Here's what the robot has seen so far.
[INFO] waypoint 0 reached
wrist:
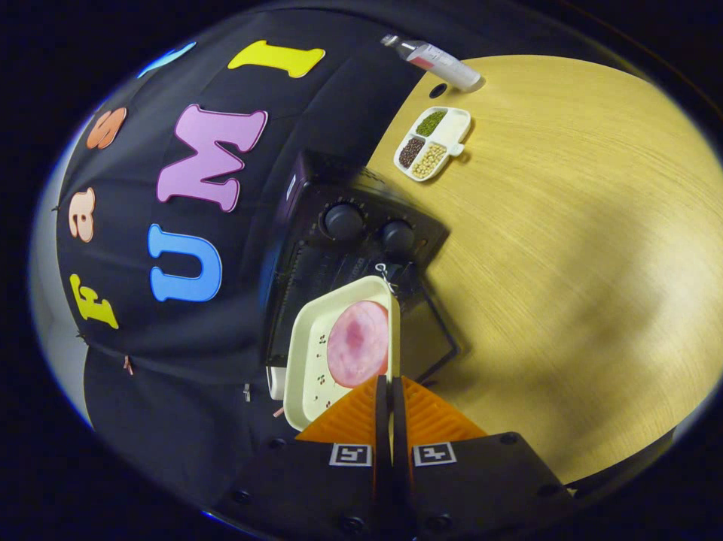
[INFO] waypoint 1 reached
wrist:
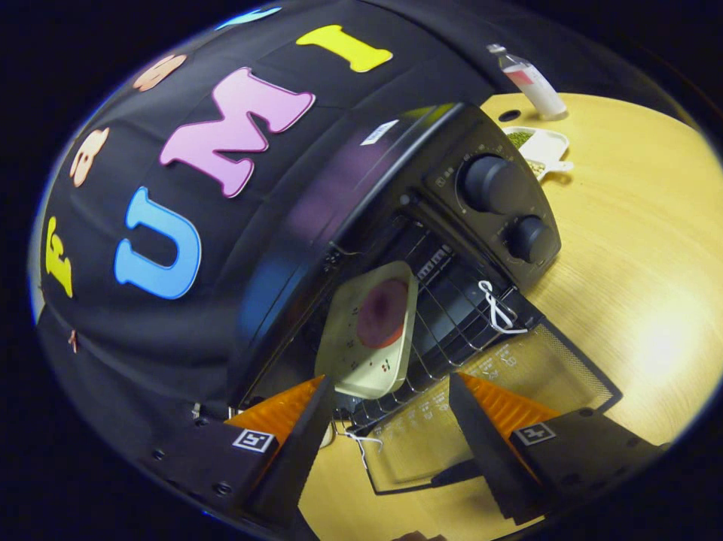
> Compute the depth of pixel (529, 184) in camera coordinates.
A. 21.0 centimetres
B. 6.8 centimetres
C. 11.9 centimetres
C
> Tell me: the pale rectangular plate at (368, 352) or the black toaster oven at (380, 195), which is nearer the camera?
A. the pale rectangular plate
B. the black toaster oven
B
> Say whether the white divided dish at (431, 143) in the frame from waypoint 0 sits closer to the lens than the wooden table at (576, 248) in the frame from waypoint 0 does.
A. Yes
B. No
B
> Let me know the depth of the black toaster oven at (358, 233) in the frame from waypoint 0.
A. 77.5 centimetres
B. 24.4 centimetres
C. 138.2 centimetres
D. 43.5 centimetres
B
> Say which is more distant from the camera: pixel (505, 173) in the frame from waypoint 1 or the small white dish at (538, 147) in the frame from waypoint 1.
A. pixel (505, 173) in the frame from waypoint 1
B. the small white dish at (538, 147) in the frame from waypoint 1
B
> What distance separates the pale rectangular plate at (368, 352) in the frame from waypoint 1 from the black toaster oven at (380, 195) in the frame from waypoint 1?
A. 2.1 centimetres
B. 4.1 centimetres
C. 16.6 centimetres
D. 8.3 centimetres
C
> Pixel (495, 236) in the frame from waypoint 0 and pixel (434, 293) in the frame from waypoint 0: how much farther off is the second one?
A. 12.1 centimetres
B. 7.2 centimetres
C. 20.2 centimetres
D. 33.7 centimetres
B
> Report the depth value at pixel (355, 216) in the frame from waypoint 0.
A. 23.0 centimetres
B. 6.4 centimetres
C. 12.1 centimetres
A
